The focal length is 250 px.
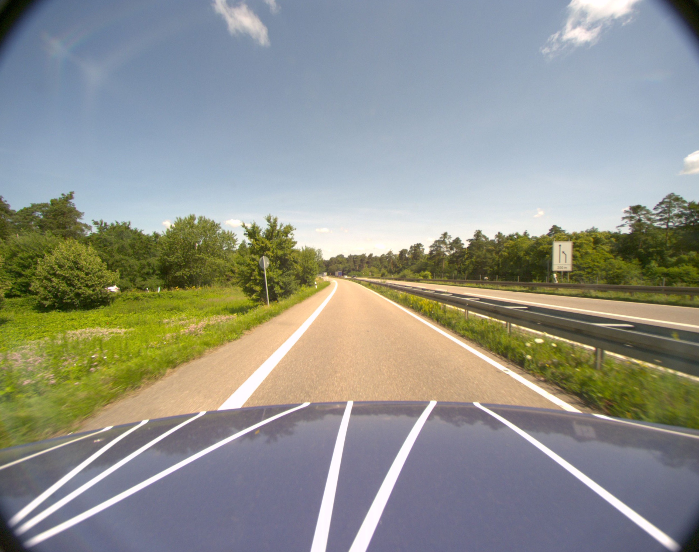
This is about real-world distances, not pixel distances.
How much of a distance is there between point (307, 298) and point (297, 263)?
3.12m

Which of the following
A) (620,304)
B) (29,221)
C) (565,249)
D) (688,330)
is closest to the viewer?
(688,330)

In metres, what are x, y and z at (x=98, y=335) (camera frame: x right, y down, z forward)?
(-12.84, 2.89, 12.48)

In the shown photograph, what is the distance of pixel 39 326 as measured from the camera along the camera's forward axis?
16.4 m

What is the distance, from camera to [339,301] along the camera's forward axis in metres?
16.0

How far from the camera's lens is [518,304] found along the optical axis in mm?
11924

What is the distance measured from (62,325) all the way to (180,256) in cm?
2853

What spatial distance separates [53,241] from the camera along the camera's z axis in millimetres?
37092

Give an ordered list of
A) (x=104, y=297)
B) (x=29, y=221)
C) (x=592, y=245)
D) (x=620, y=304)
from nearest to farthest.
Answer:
(x=620, y=304) < (x=104, y=297) < (x=592, y=245) < (x=29, y=221)

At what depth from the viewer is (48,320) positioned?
18.8m

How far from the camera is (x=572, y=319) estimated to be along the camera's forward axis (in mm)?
8223

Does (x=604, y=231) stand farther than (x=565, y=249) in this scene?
Yes

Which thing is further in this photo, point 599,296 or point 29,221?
point 29,221

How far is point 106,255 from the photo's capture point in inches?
1488

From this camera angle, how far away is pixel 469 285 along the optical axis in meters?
26.7

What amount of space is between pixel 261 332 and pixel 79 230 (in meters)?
79.1

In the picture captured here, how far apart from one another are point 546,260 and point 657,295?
67755 millimetres

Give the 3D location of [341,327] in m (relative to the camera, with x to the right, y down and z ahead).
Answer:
(-0.31, 1.60, 8.01)

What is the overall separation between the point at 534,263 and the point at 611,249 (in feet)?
83.2

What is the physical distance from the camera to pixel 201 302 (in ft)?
78.8

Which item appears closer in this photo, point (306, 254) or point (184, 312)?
point (184, 312)

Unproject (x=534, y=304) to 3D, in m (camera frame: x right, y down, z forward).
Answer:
(8.85, 1.27, 11.86)

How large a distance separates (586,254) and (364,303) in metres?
75.2
